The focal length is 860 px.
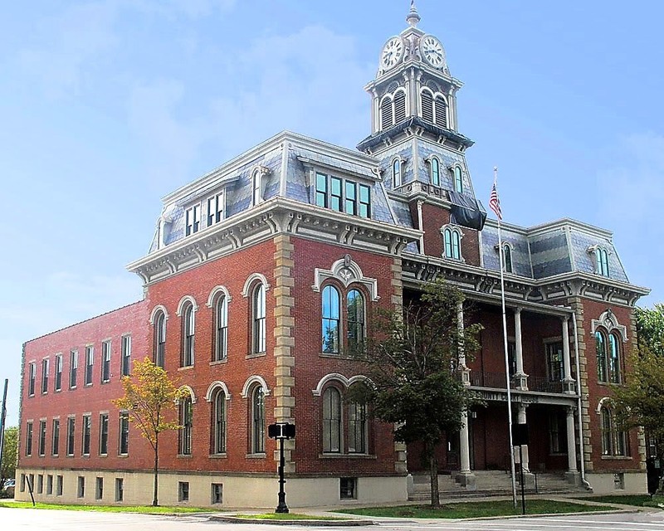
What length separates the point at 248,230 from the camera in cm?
3469

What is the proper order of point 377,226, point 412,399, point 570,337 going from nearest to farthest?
1. point 412,399
2. point 377,226
3. point 570,337

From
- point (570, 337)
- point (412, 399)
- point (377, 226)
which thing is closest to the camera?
point (412, 399)

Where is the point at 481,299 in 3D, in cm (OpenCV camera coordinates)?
(694, 160, 3997)

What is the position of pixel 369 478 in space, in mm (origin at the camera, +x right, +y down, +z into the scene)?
(1469, 8284, 33562)

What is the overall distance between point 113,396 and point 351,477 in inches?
728

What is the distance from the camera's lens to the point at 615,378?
47.3 metres

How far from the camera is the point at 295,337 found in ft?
107

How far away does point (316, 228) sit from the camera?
3412cm

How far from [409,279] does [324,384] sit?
24.1 ft

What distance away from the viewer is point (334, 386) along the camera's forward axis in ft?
110

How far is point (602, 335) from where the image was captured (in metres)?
47.3

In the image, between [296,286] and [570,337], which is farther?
[570,337]

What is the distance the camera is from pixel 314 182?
1372 inches

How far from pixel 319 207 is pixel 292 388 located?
703 centimetres

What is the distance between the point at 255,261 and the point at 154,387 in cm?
687

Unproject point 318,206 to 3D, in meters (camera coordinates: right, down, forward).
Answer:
(-0.54, -2.35, 34.09)

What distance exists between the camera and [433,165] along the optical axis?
48.3 metres

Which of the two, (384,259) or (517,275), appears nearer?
(384,259)

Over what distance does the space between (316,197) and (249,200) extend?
9.83ft

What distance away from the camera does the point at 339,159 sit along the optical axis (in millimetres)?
36750

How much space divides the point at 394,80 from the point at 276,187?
1997 cm

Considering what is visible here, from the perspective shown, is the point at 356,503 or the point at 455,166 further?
the point at 455,166
